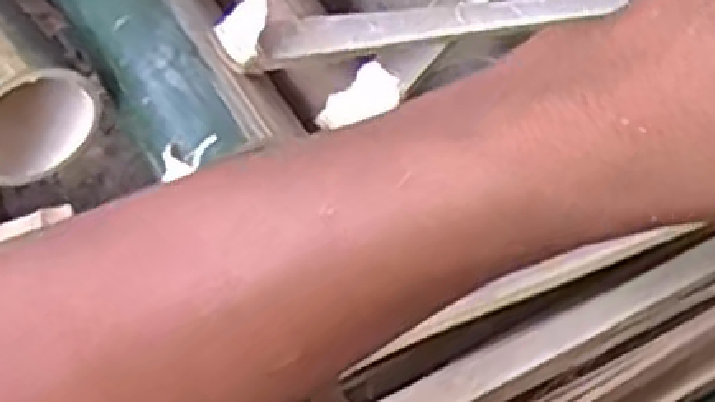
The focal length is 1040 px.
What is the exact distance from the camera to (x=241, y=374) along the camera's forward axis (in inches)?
9.47

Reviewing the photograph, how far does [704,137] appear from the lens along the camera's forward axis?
0.615 ft

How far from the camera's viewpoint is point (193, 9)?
2.662ft

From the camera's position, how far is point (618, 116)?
0.645 feet

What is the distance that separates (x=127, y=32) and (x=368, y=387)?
0.329 meters

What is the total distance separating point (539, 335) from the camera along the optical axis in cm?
68.4

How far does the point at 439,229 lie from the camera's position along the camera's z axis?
0.693 feet

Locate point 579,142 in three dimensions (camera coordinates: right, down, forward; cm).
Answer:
(4.3, -1.1, 20.0)

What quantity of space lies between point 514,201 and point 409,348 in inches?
18.53

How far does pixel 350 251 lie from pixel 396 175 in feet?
0.061

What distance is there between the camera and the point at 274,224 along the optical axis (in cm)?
22.7

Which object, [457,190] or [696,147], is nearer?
[696,147]

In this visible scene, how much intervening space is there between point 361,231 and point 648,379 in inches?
20.22

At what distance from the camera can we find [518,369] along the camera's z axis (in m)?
0.660

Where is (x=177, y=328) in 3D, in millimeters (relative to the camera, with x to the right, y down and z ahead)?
(-39, 28, 233)

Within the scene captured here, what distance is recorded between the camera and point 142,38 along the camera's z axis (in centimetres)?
79.3

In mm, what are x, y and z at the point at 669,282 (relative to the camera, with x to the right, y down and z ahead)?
(222, 58, 721)

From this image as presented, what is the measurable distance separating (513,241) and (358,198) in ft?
0.109

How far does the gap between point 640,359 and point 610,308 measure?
0.043m
